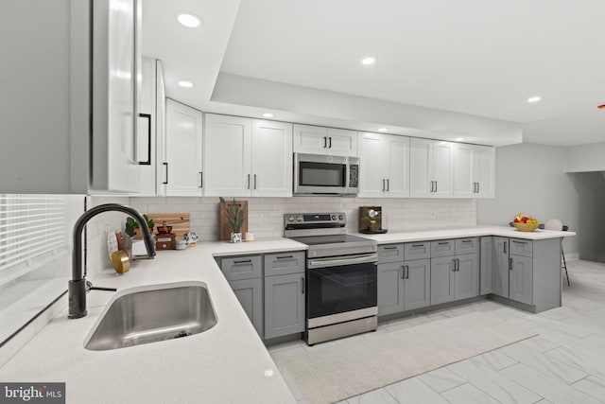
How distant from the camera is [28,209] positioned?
0.98 m

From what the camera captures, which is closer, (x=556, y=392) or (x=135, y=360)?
(x=135, y=360)

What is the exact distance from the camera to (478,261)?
152 inches

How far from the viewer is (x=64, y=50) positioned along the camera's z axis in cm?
33

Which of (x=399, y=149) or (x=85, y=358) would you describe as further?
(x=399, y=149)

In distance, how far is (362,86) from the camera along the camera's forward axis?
292cm

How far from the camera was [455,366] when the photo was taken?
2.43 m

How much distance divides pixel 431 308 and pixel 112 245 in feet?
11.4

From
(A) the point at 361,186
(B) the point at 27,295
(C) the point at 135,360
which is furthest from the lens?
(A) the point at 361,186

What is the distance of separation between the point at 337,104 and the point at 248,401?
284cm

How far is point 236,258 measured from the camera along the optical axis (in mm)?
2572

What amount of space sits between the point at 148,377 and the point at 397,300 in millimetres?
2977

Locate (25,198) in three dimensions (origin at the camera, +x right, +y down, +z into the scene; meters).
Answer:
(-0.94, -0.01, 0.99)

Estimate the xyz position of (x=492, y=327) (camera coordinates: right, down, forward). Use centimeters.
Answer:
(205, 136, 314)

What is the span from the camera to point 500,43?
2143 millimetres

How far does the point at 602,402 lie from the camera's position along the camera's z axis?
200 centimetres

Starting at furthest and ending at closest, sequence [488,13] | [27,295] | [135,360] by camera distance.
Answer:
[488,13] → [27,295] → [135,360]

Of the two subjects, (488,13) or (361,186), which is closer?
(488,13)

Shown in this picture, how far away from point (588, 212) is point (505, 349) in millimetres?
6106

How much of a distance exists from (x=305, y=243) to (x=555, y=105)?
3.43 metres

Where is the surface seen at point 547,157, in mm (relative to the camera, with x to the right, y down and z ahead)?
(5032, -911, 5973)

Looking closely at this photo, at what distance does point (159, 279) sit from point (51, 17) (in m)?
1.55

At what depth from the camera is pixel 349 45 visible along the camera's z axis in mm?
2162
